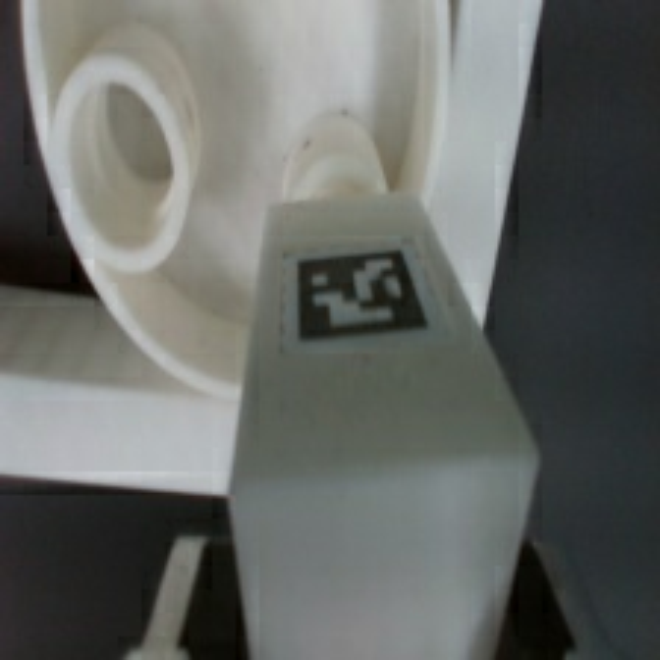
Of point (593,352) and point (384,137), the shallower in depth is point (384,137).
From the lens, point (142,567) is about 192mm away.
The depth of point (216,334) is 151mm.
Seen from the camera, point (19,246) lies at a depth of 151mm.
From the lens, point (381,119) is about 140mm away.
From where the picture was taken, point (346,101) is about 139mm away.
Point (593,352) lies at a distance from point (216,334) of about 141mm.
